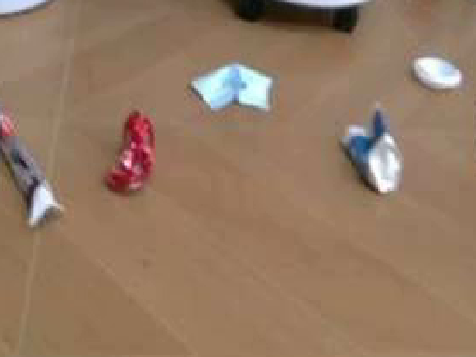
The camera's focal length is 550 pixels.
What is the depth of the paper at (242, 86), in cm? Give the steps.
Physical span ≈ 15.3 cm
Edges: (191, 85), (270, 88)
Span in the image = √((270 − 191)² + (88 − 85)²) = 79 px
Depth = focal length × physical span ÷ span in the image = 550 × 15.3 ÷ 79 = 106.5 cm
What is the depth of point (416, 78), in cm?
117.4
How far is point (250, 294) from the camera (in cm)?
70.8
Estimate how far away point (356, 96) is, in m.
1.097
